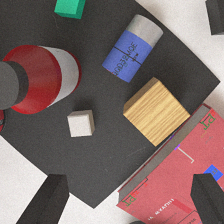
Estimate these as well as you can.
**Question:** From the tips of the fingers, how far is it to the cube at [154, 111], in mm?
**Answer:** Approximately 88 mm.

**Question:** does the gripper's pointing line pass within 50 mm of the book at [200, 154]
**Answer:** No.

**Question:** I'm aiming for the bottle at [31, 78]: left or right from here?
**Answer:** Should be left.

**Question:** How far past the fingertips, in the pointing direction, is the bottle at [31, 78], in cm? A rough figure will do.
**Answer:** I'd say 3 cm.

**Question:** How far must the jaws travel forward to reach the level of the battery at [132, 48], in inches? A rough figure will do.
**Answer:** Roughly 4 in.

